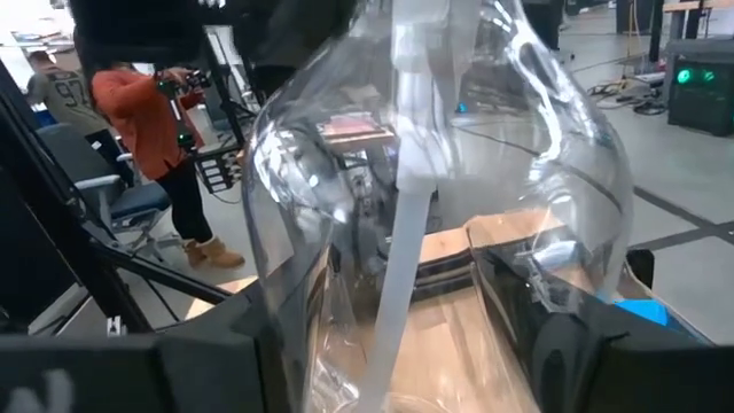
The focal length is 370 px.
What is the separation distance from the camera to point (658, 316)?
1.244 feet

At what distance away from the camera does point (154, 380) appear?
3.3 cm

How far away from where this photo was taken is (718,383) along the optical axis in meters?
0.043

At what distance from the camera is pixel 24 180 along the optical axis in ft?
1.517

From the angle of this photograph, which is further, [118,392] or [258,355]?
[258,355]

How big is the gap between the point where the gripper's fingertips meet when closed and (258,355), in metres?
0.060

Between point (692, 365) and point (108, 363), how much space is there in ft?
0.214

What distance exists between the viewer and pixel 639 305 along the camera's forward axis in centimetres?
40.8

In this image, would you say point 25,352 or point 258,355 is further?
point 258,355

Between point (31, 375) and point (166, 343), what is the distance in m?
0.012

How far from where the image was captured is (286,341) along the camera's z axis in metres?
0.069

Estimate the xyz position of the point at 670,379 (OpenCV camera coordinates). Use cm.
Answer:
(4.0, 2.3, 4.8)

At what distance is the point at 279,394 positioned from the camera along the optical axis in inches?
2.67

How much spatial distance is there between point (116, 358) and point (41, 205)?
0.601 m

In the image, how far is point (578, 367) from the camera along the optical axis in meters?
0.065

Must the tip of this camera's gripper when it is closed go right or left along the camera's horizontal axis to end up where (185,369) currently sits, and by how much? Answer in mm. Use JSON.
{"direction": "left", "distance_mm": 29}

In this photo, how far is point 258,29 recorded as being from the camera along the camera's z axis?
0.157m

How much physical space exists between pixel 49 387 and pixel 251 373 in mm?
26

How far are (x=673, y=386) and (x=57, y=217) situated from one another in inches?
25.09

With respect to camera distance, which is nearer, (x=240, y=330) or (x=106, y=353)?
(x=106, y=353)

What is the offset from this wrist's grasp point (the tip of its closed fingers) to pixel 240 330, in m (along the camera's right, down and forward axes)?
(-0.031, 0.002, -0.050)

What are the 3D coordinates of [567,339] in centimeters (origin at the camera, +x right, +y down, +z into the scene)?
(3.7, 2.5, 6.8)

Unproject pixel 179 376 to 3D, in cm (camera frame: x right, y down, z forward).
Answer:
(-1.8, 1.7, 3.6)

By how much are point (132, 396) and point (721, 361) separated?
0.063 meters
